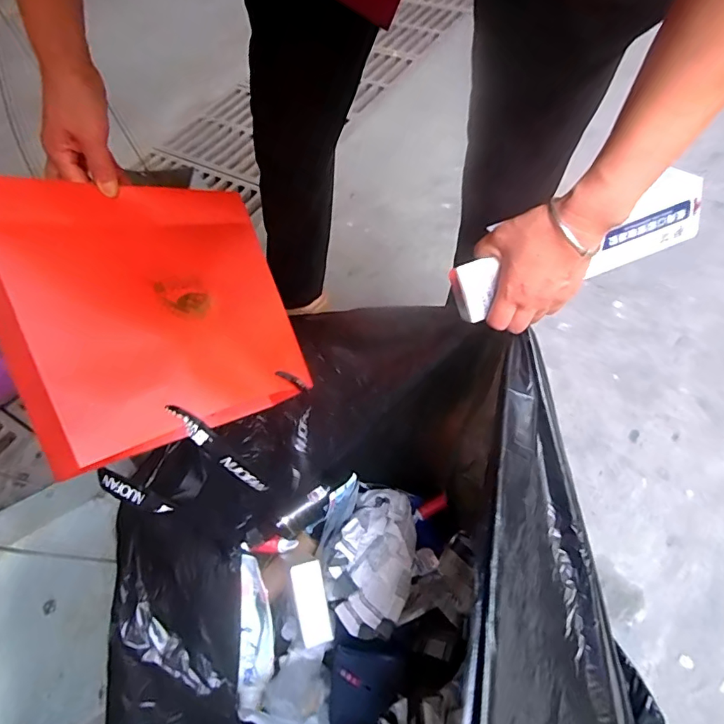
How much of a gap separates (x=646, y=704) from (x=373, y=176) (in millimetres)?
1194

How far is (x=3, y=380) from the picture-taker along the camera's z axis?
0.92 meters

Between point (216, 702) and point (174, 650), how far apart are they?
6.7cm

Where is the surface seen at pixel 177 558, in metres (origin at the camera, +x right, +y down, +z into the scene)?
(-0.237, 0.253, 0.615)

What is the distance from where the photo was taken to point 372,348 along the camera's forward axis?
57.1 cm

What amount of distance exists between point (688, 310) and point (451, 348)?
743 mm

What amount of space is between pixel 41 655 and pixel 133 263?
2.056 feet

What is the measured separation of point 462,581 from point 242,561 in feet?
1.09

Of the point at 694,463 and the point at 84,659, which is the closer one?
the point at 84,659

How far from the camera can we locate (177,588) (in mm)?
606

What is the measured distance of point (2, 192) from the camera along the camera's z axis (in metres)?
0.40

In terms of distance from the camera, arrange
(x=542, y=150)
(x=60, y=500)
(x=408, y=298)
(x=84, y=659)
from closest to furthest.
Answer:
(x=542, y=150)
(x=84, y=659)
(x=60, y=500)
(x=408, y=298)

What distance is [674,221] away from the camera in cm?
43.3

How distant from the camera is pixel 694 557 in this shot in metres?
0.73

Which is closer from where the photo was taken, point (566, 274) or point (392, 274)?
point (566, 274)

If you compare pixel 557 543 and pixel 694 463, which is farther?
pixel 694 463

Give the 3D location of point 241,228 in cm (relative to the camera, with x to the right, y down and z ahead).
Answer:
(-14.2, -15.6, 56.1)

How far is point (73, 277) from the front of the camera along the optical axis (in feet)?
1.40

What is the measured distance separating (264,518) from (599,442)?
23.07 inches

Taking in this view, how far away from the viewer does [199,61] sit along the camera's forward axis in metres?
2.07

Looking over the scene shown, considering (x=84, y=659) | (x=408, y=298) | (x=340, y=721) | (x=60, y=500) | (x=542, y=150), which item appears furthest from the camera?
(x=408, y=298)

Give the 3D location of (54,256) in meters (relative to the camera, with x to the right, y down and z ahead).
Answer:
(-0.270, -0.092, 0.421)

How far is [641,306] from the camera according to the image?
1.00 metres
